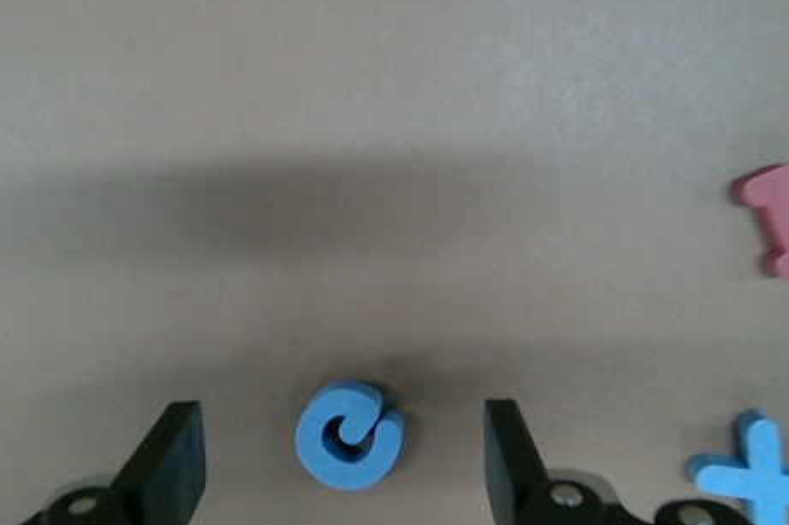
The breadth of the small blue curled foam letter is about 0.031 meters.
From the blue plus at x=769, y=488 to the small blue curled foam letter at x=336, y=450 it is 0.127 meters.
